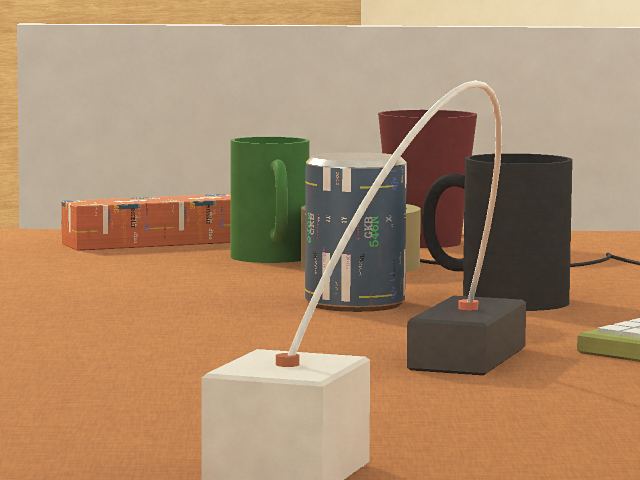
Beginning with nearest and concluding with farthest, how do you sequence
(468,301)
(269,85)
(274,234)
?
(468,301)
(274,234)
(269,85)

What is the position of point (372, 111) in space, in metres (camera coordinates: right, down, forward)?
(0.055, -0.134, 2.430)

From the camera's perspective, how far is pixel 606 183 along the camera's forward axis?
244.4 cm

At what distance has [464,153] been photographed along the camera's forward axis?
2.028m

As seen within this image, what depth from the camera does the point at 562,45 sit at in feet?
7.952

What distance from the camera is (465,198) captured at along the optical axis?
172.8 centimetres

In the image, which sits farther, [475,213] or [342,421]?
[475,213]

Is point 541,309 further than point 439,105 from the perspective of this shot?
Yes

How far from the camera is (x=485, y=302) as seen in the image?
1.533 metres

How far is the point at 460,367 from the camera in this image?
1.461 metres

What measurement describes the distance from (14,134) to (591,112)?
335.5 cm

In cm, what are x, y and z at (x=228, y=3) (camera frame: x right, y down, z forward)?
(-23.3, -60.3, 595.1)

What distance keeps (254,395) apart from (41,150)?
4.319 ft

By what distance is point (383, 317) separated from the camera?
167.3 centimetres

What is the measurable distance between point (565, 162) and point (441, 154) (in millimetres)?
318

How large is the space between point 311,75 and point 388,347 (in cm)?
90.4

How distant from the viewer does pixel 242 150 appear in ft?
6.345
